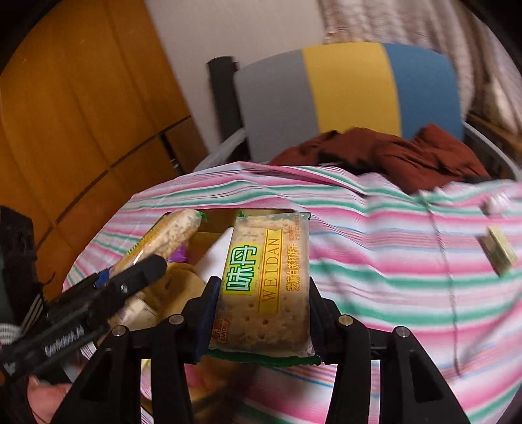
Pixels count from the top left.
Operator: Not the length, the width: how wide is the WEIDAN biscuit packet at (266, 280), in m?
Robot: Something like 0.048 m.
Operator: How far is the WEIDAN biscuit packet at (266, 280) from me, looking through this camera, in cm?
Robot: About 10.5 cm.
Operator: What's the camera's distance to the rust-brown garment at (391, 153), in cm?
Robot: It's roughly 28.1 cm from the lens.
